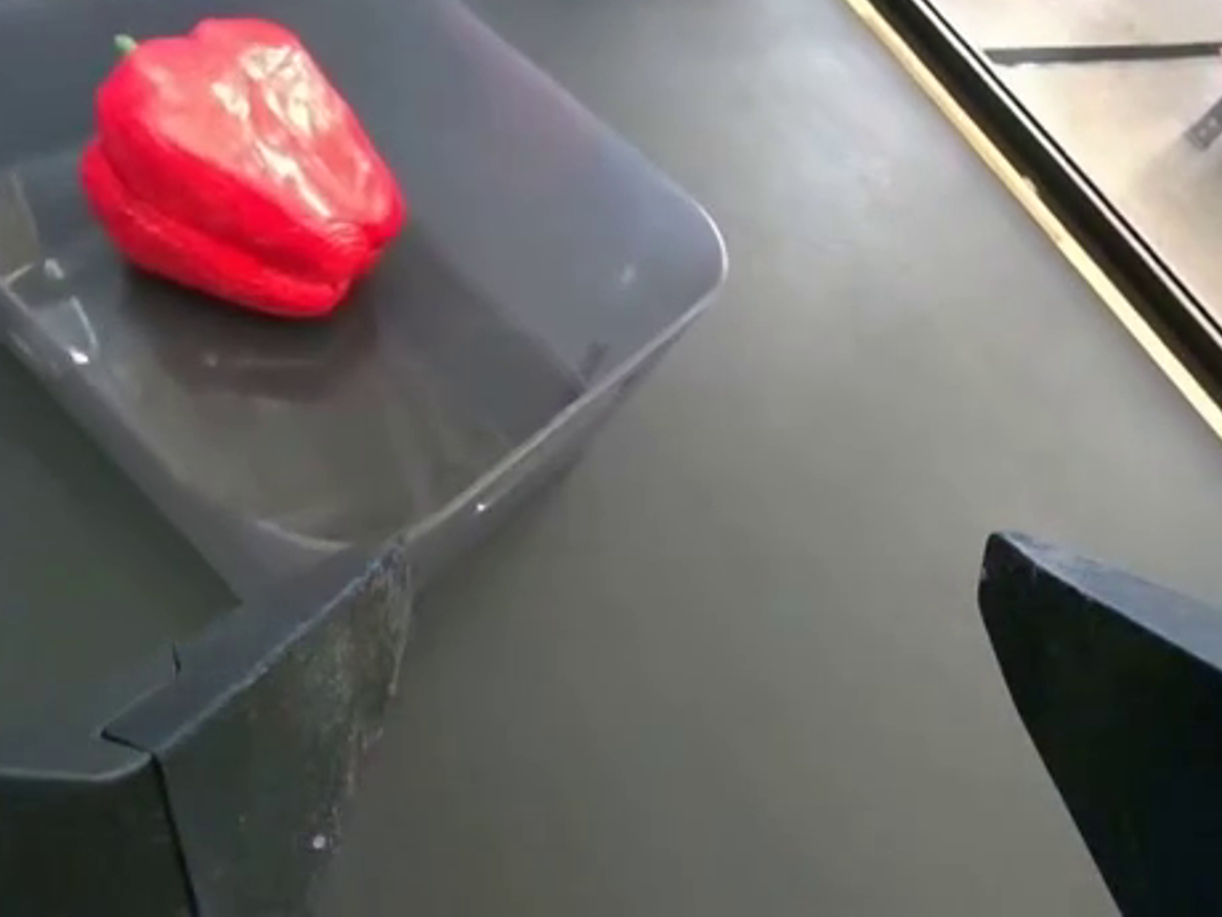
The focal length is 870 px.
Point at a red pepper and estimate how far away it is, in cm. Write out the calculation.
Pixel: (243, 187)
Edges: (202, 291), (293, 36)
Size in pixels = sqrt((293 - 202)**2 + (291 - 36)**2) = 271 px
Real size ~ 7.4 cm
Depth = focal length * real size / size in pixels = 870 * 7.4 / 271 = 23.8 cm
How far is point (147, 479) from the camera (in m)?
0.223
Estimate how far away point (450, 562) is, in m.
0.241
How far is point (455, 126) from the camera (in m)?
0.276
